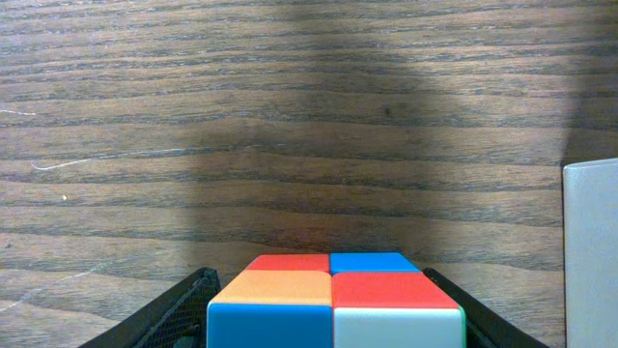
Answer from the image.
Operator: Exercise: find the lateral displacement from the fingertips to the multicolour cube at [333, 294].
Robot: 6 mm to the right.
